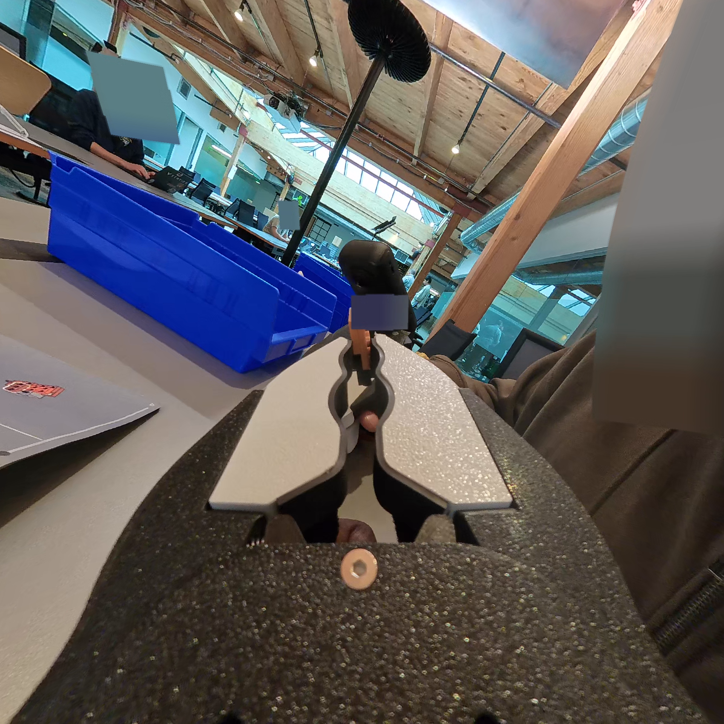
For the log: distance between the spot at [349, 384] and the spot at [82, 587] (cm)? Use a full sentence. Measured point to point, the spot at [349, 384] and the spot at [82, 587] are 17.4 cm apart.
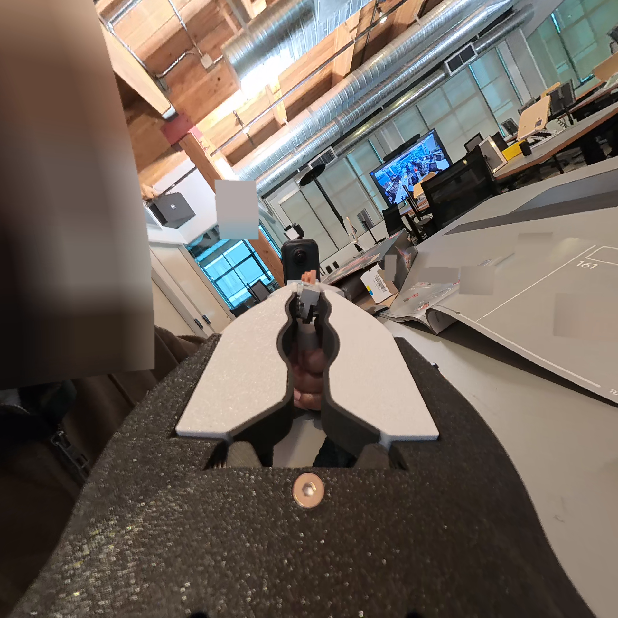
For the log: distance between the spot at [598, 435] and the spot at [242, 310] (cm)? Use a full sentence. Measured point to point, the spot at [598, 435] and the spot at [242, 310] are 245.8 cm apart.
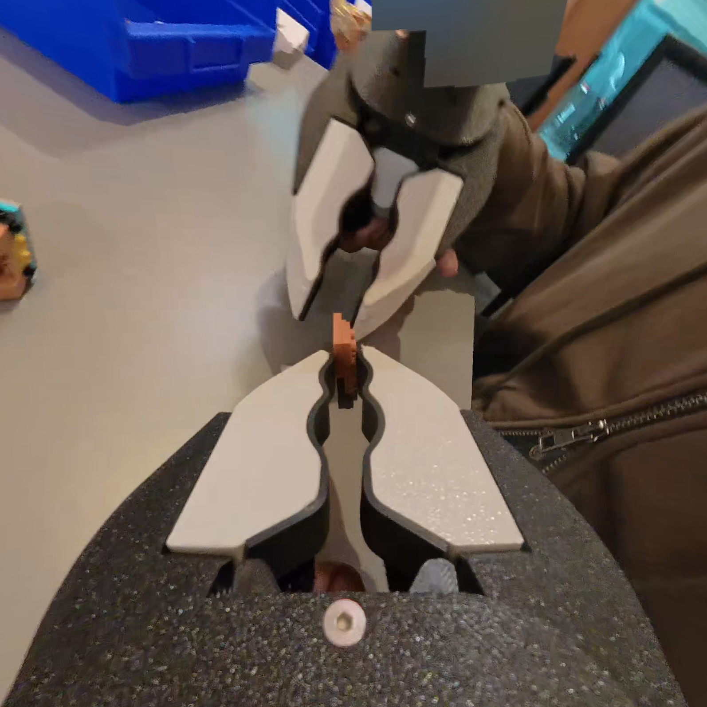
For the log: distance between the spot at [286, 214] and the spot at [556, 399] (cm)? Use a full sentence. Measured point to point, the spot at [286, 214] and the spot at [556, 399] are 23.9 cm apart.
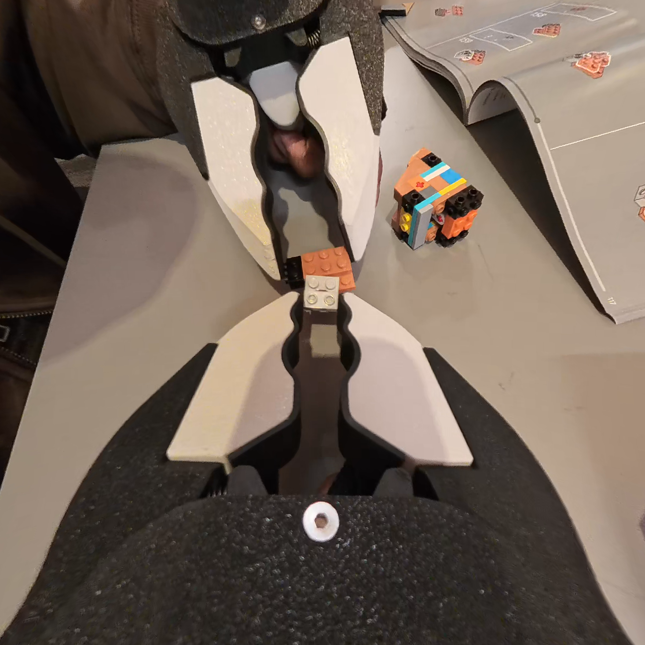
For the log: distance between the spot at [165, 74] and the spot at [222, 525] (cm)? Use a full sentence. Measured point to point, the spot at [165, 74] and the spot at [222, 525] are 17.2 cm apart.
